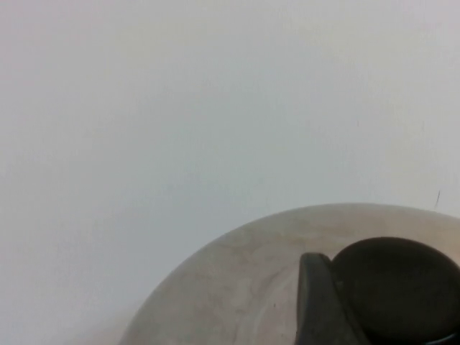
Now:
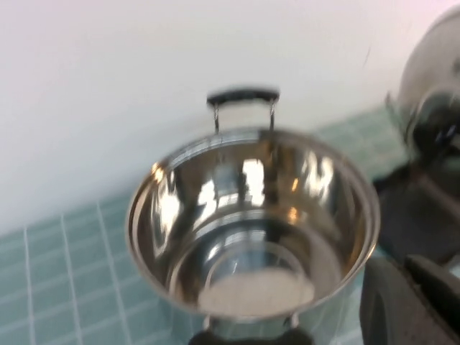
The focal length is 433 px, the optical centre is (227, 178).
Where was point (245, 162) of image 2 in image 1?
out of view
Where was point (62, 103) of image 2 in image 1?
[16, 310]
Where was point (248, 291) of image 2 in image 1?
out of view
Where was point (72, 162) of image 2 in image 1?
out of view
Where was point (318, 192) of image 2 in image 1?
out of view
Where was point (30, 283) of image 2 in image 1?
out of view
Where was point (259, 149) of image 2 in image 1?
out of view
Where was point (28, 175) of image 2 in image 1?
out of view
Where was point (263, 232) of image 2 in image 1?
out of view
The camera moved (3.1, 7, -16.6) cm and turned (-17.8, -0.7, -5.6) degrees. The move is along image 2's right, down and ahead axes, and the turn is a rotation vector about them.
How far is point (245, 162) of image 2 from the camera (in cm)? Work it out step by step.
Same point in image 1: out of view, so can't triangulate
Estimated depth ~ 52.9 cm
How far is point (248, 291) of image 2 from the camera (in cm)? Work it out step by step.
Same point in image 1: out of view, so can't triangulate
Estimated depth ~ 50.7 cm
